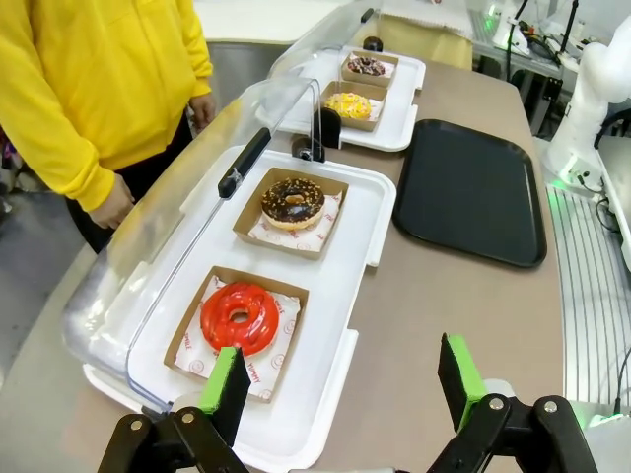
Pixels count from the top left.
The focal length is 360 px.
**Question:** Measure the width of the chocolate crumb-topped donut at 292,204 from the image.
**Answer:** Somewhere near 9.0 centimetres.

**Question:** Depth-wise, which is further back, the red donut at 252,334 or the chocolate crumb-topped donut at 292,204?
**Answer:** The chocolate crumb-topped donut, it's more distant.

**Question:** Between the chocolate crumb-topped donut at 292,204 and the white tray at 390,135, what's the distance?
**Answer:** It comes to 28.5 centimetres.

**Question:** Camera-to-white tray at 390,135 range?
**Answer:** That's 67.3 centimetres.

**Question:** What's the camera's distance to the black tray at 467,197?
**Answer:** I'd estimate 57.8 centimetres.

